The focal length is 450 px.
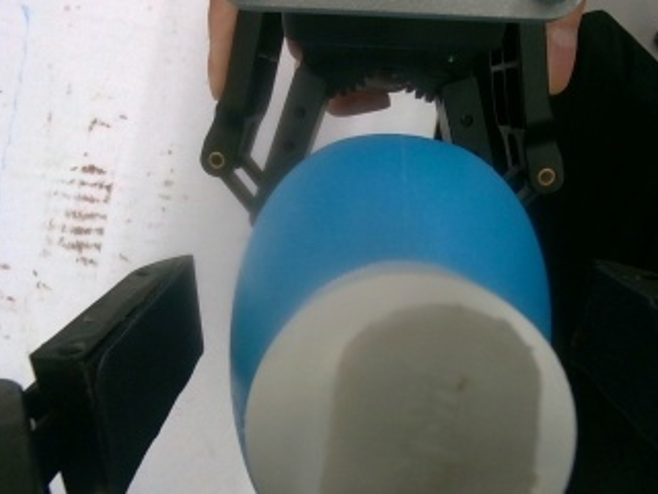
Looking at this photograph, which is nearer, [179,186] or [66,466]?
[66,466]

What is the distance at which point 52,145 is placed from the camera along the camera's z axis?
327 millimetres

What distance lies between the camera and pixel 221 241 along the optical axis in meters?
0.33

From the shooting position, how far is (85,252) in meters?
0.33

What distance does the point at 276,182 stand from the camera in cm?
12.8

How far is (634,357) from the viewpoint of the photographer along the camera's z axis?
91mm

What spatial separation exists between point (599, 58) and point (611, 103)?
49 millimetres

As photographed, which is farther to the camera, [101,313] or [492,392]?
[101,313]

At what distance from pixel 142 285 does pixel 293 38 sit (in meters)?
0.07

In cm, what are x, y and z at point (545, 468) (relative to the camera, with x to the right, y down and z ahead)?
(3.0, 3.0, 5.9)

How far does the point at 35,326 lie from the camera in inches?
13.01

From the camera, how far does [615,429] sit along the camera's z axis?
37.9 centimetres

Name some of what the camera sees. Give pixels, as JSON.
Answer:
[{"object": "container", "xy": [389, 235]}]

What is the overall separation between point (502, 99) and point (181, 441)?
328 mm

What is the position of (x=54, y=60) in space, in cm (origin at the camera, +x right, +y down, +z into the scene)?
(-19.8, -13.4, 32.6)

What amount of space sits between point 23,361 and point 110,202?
132 mm

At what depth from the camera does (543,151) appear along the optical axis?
11.1 cm
